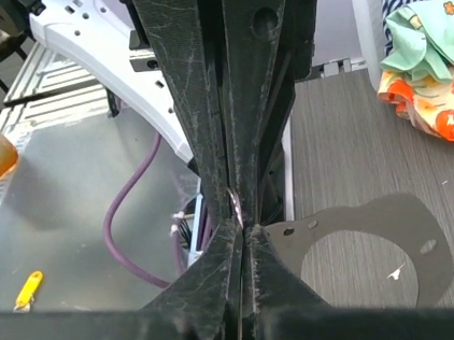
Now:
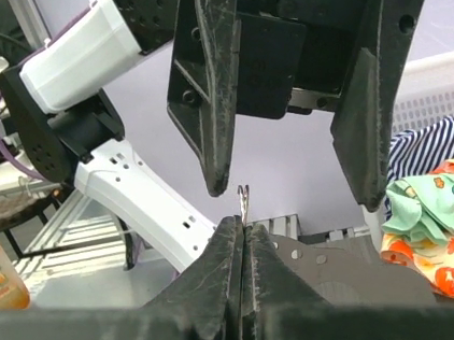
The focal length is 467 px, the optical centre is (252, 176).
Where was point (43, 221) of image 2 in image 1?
[22, 58]
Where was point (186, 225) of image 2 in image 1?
[159, 84]
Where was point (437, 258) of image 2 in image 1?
[439, 99]
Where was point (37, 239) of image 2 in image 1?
[14, 85]
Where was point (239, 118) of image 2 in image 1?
out of view
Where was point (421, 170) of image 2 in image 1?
out of view
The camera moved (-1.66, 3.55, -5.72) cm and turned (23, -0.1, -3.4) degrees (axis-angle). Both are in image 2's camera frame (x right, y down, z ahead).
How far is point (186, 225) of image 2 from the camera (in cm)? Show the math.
Match in image 1: (159, 84)
Lens distortion: small
Corrected for the turn = (159, 84) rotated by (-23, 0.1, 3.4) degrees = (160, 269)
Disparity in y = 269 − 225 = 44 px
Pixels from centre = 269 − 176 = 93 px
Depth = (focal length × move down − pixels from centre × move ahead) / disparity = (467 × 3.55 − 93 × (-5.72)) / 44 = (1657.85 − (-531.96)) / 44 = 2189.81 / 44 = 49.8 cm
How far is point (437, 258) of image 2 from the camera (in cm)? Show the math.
Match in image 1: (439, 99)
Lens distortion: small
Corrected for the turn = (439, 99) rotated by (-23, 0.1, 3.4) degrees = (442, 301)
Disparity in y = 301 − 258 = 43 px
Pixels from centre = 301 − 176 = 125 px
Depth = (focal length × move down − pixels from centre × move ahead) / disparity = (467 × 3.55 − 125 × (-5.72)) / 43 = (1657.85 − (-715)) / 43 = 2372.85 / 43 = 55.2 cm
